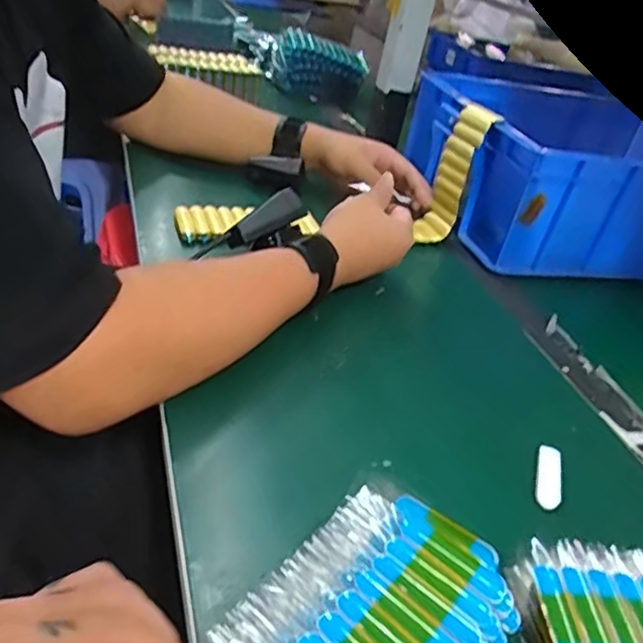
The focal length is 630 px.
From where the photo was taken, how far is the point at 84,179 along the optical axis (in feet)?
4.607

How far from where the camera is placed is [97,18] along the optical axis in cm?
71.0

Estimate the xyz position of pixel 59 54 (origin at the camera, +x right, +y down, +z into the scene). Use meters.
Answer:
(-0.277, -0.281, 0.664)

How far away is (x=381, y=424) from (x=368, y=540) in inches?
5.20

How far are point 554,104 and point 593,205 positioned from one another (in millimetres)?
284

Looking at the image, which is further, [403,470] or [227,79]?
[227,79]

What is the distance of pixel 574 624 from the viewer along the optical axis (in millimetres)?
321

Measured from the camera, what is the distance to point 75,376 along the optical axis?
38.8cm

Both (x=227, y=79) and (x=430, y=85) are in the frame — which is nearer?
(x=430, y=85)

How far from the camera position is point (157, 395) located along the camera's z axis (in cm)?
43.9

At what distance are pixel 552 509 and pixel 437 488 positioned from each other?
0.255ft

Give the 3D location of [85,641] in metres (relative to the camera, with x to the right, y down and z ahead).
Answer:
(-0.082, 0.111, 0.217)

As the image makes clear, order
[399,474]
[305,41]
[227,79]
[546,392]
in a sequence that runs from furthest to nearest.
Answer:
1. [305,41]
2. [227,79]
3. [546,392]
4. [399,474]

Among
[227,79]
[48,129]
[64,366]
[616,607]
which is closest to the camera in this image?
[616,607]

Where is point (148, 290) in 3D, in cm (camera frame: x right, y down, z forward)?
(-11.1, -2.0, 40.5)

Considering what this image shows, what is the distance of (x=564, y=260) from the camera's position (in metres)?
0.723

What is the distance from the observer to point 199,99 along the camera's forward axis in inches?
33.84

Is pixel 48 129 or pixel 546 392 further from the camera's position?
pixel 48 129

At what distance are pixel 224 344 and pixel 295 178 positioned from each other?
1.241 feet

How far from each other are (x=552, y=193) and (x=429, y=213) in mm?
162

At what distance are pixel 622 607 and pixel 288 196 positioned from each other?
15.48 inches

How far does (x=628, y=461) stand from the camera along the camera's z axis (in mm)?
479

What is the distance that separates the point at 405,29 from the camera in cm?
86.2
